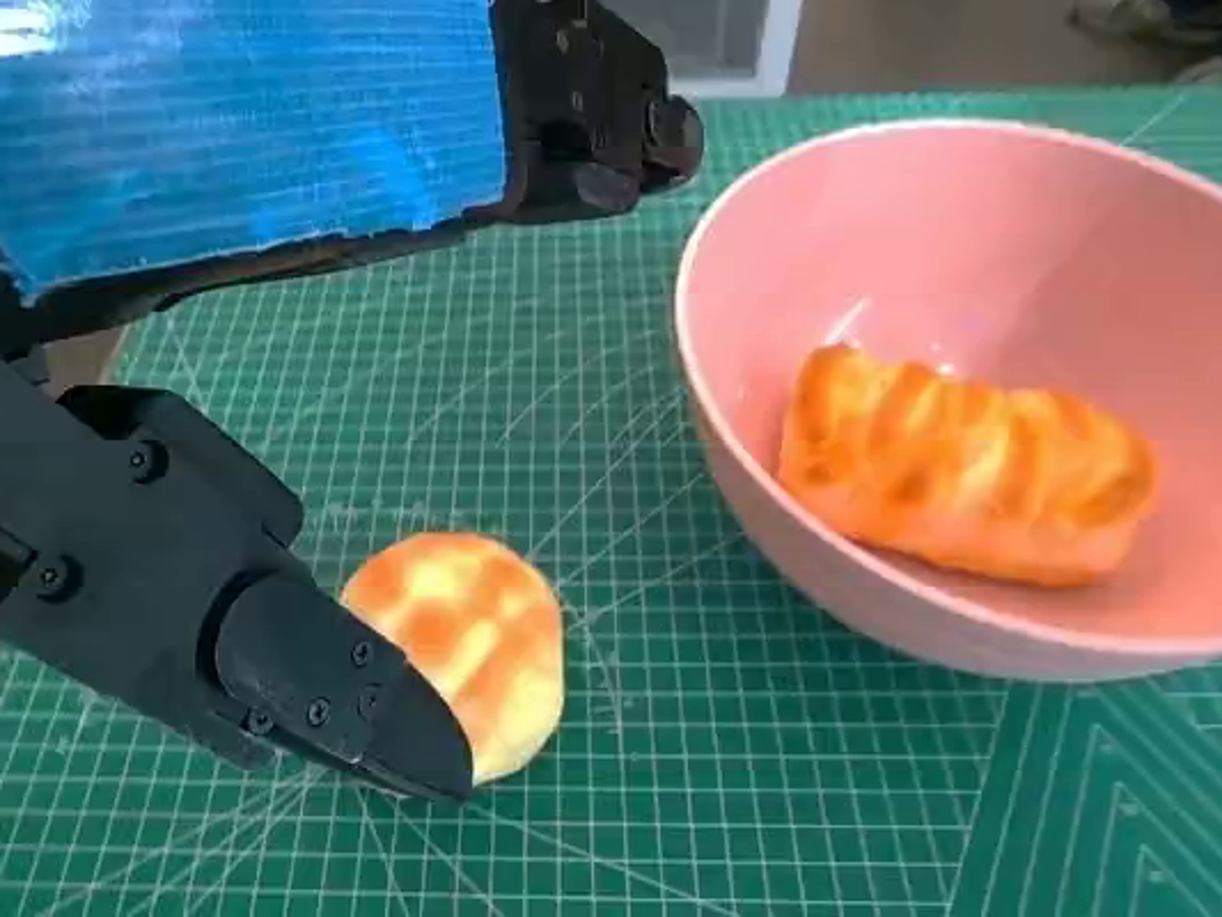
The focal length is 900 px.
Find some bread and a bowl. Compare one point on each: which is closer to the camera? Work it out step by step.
Bread: pixel (950, 471), depth: about 27.3 cm
Bowl: pixel (1005, 253), depth: about 32.4 cm
Comparison: 27.3 < 32.4
Answer: bread
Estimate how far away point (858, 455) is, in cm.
28.5
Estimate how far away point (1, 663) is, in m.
0.302
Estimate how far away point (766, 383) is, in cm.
32.1
